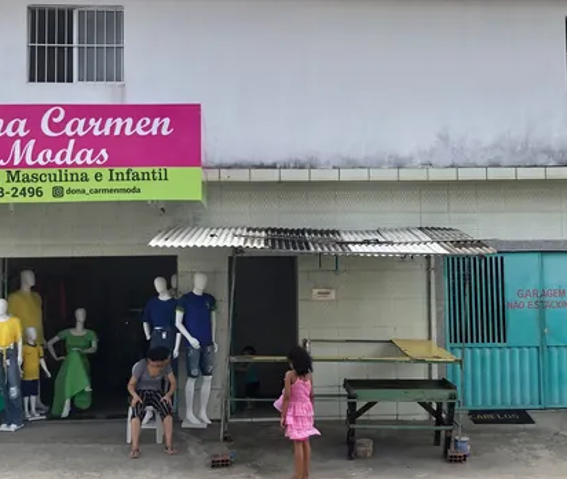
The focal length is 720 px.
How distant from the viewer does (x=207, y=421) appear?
9489 millimetres

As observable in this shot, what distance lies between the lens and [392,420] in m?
9.64

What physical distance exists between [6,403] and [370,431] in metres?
4.69

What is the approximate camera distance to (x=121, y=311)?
1322 cm

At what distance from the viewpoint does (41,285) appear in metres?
11.5

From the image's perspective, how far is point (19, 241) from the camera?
970cm

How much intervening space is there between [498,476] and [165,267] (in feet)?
19.0

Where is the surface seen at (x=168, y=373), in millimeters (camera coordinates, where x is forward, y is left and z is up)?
(8277, 1327, -1546)

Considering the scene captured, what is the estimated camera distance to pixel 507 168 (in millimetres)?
9798

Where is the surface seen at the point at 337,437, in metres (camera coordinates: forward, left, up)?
(9.07, -0.68, -2.47)

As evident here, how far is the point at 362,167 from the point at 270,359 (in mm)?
3123

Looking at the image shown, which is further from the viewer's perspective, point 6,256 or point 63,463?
point 6,256

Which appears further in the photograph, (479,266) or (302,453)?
(479,266)

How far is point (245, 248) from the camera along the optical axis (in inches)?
311

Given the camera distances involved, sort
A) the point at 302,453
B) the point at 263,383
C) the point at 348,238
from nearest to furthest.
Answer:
1. the point at 302,453
2. the point at 348,238
3. the point at 263,383

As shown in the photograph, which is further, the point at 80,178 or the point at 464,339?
the point at 464,339

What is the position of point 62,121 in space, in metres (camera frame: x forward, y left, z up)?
(8.13, 2.52, 1.34)

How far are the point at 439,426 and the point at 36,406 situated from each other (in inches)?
215

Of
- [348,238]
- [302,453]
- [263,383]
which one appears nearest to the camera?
[302,453]

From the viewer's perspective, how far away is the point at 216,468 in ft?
25.3

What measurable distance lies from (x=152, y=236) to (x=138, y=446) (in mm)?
2857

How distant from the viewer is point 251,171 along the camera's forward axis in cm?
952

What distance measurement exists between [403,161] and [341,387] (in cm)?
321
